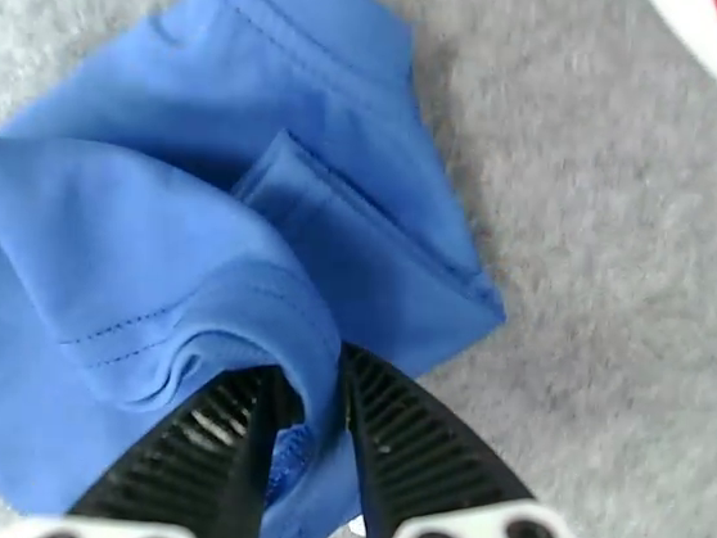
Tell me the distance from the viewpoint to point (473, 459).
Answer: approx. 9.1 cm
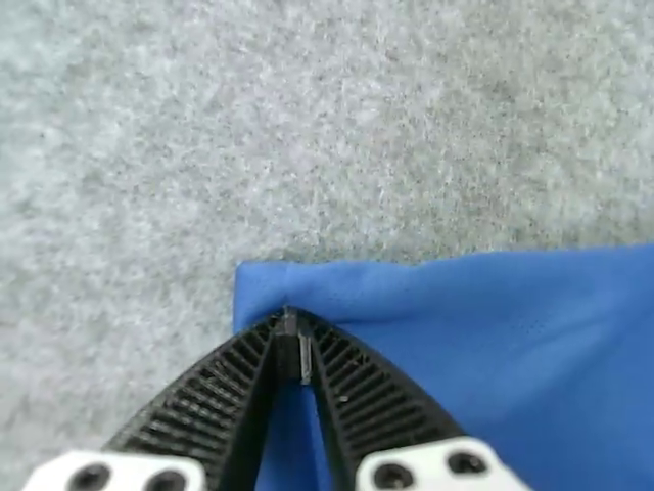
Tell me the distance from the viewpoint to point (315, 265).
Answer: approx. 12.0 cm
